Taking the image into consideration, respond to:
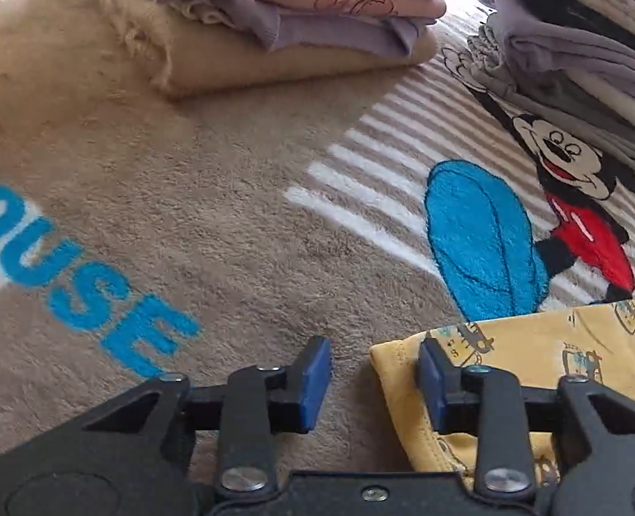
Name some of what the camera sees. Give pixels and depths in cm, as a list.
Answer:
- blanket [195,220]: 18.3 cm
- cuff [395,369]: 14.9 cm

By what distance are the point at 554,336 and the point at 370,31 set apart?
232mm

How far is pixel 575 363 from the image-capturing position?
17.6cm

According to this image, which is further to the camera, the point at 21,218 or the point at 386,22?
the point at 386,22

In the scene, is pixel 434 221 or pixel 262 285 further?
pixel 434 221

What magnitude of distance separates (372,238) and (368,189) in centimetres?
3.4

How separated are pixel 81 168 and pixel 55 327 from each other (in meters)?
0.079

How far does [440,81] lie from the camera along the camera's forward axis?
13.89 inches

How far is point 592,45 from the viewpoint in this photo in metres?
0.325

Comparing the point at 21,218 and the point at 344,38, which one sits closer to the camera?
the point at 21,218

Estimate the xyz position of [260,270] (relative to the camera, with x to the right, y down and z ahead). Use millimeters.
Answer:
(-23, 5, 177)

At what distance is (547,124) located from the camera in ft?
1.246

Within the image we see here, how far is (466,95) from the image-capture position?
0.352 m

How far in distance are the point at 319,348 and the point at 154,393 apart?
5.1cm

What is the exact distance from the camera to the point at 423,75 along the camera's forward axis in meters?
0.348

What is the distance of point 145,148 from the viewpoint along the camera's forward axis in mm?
198

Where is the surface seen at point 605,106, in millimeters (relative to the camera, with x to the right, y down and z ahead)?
(297, -160, 375)

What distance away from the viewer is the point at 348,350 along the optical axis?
0.166m
